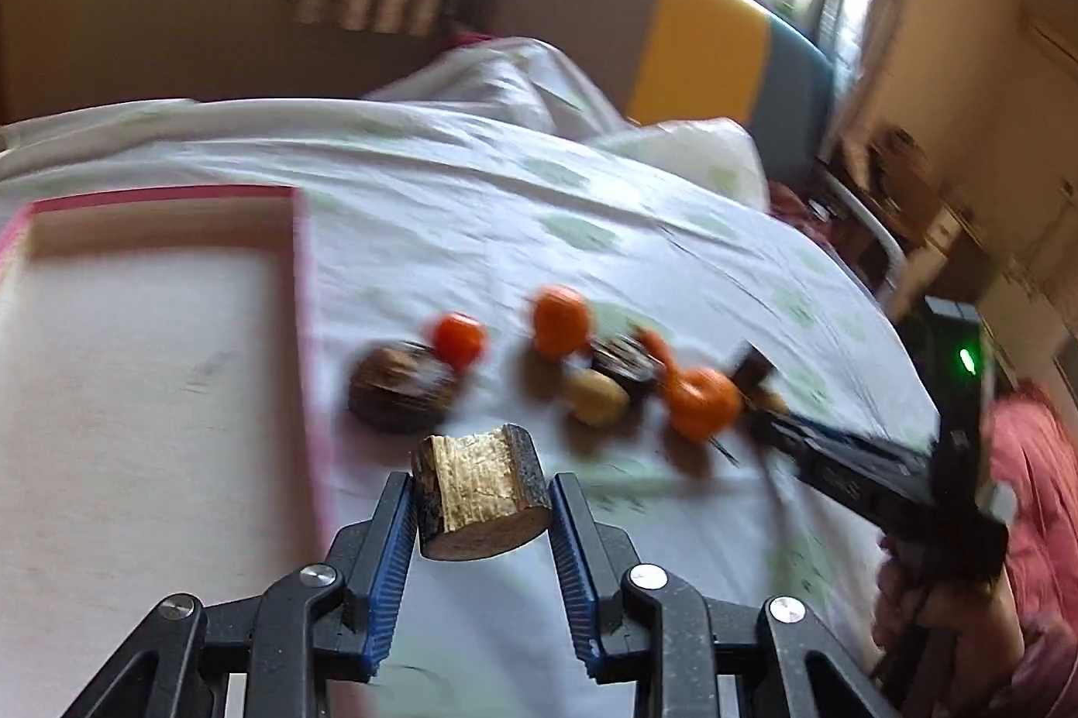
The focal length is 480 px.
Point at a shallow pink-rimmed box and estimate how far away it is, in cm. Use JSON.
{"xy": [110, 448], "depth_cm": 14.6}
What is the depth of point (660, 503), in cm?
20.8
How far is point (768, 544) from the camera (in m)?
0.204
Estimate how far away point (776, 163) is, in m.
1.147
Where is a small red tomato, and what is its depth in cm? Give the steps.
Position in the image: (459, 340)
Opposite edges: (436, 324), (480, 355)
Size in pixels = √((480 - 436)² + (355 - 324)²) = 54 px
Actual size ≈ 2.5 cm
Depth = focal length · actual size / size in pixels = 480 · 2.5 / 54 = 22.2 cm
